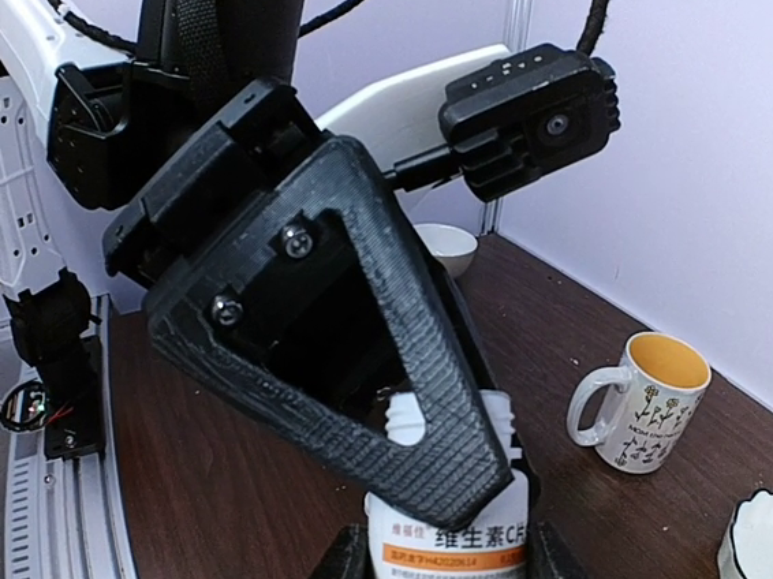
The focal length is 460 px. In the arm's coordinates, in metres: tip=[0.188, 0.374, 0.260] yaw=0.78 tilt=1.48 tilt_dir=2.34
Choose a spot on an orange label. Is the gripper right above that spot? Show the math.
Orange label: at (448, 545)
Spot straight below the gripper: (450, 547)
Gap right in the image ≈ -0.003 m
Gap up in the image ≈ -0.010 m
Image right, in the arm's axes = (cos(yaw), sin(yaw)) = (cos(0.78), sin(0.78)) = (0.711, 0.703)
Image up, in the arm's axes = (-sin(yaw), cos(yaw)) = (-0.703, 0.711)
Move = gap right × image right + gap up × image up = -0.003 × (0.711, 0.703) + (-0.010) × (-0.703, 0.711) = (0.005, -0.009) m
Goal = tip + move = (0.188, 0.374) + (0.005, -0.009) = (0.193, 0.365) m
Length of the move = √(0.005² + (-0.009)²) = 0.010 m
Lined up (within 0.02 m)? 0.010 < 0.02, so yes
